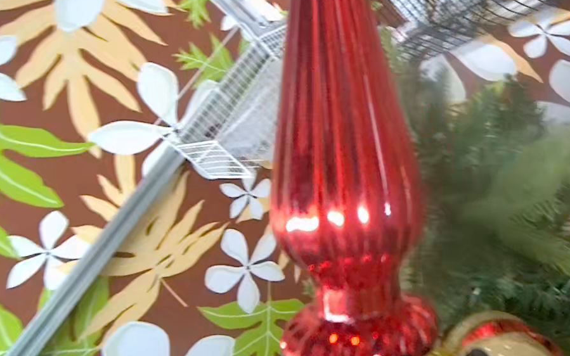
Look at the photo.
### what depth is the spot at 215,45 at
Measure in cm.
The camera is 85.1 cm from the spot at 215,45.

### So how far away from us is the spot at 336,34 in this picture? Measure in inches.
Its depth is about 2.9 in.

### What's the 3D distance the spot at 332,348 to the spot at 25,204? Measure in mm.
734 mm

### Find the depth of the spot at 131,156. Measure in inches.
The depth is 30.5 in.

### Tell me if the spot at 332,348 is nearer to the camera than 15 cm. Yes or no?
yes

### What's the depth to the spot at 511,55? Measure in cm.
59.1 cm or so.

